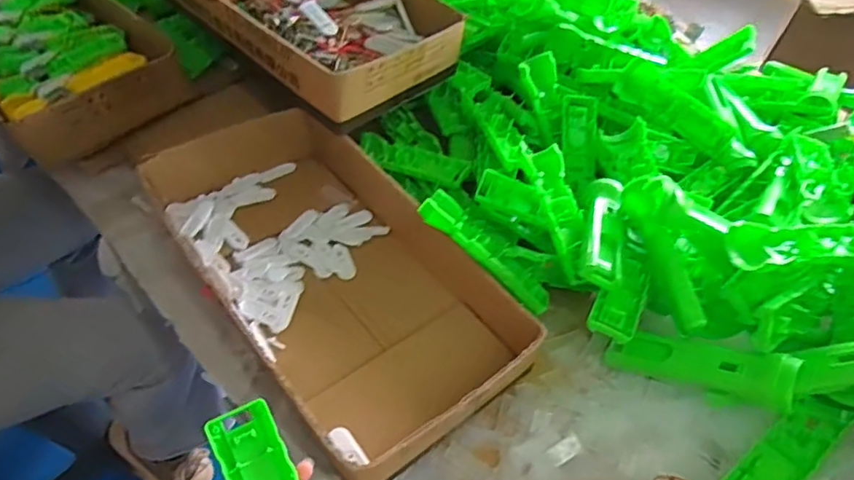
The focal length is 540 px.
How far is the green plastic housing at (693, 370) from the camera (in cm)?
48.4
